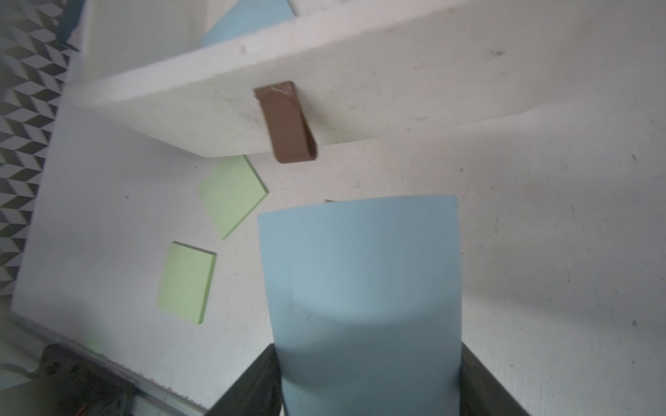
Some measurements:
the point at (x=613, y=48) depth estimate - 7.1 inches
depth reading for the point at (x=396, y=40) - 3.2 inches
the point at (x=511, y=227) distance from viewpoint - 7.2 inches
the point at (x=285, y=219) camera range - 2.6 inches
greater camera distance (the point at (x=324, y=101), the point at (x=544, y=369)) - The point at (x=544, y=369)
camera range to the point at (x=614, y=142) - 6.8 inches
